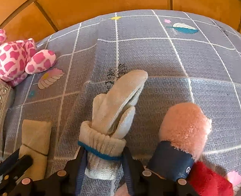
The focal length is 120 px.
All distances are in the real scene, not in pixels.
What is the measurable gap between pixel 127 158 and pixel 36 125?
0.414 feet

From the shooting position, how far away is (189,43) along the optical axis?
20.0 cm

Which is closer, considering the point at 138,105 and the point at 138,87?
the point at 138,87

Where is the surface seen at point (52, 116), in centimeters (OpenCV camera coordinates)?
(-10.6, 2.7, 16.6)

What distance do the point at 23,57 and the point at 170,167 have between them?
0.307m

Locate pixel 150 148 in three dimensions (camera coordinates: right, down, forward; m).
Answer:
(0.035, 0.055, 0.124)

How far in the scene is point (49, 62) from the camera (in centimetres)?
21.5

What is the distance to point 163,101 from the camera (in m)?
0.151

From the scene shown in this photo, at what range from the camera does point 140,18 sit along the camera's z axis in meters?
0.261

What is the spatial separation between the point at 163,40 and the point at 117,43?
0.090 meters

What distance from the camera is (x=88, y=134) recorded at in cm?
9.9

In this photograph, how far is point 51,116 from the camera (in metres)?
0.167

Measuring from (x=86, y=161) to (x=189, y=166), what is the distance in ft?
0.297

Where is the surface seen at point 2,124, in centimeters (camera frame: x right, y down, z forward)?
(-24.0, 4.2, 15.4)

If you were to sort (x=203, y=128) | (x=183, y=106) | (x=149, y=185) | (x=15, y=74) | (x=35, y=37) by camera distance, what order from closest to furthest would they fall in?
(x=149, y=185) → (x=203, y=128) → (x=183, y=106) → (x=15, y=74) → (x=35, y=37)

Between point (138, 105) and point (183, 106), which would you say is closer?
point (183, 106)

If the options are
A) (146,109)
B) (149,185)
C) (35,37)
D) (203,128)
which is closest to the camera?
(149,185)

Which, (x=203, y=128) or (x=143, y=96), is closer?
(x=203, y=128)

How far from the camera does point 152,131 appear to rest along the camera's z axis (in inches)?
5.26

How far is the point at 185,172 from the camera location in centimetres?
7.2

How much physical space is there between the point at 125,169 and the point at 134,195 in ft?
0.100

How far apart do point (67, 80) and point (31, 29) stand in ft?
1.112

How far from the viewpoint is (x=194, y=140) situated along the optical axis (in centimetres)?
8.0
